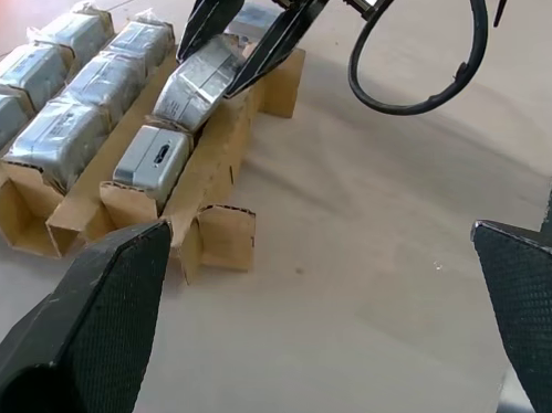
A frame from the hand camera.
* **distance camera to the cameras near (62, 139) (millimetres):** 197
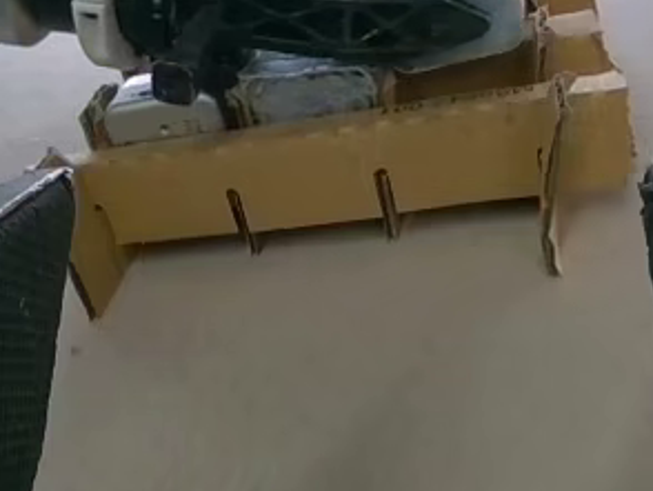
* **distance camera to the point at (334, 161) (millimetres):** 254
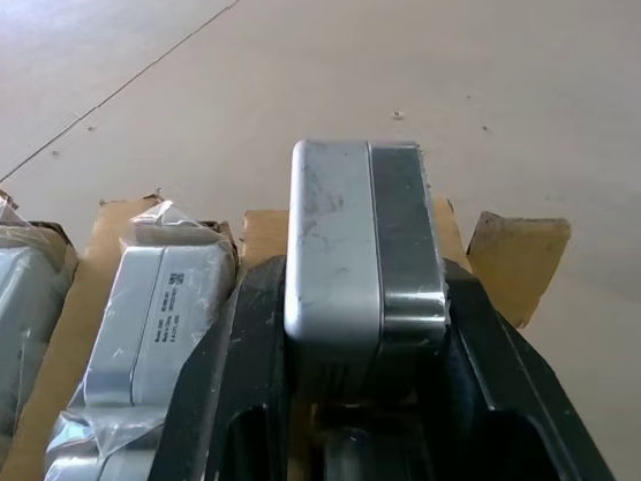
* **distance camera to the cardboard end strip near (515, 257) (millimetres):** 106
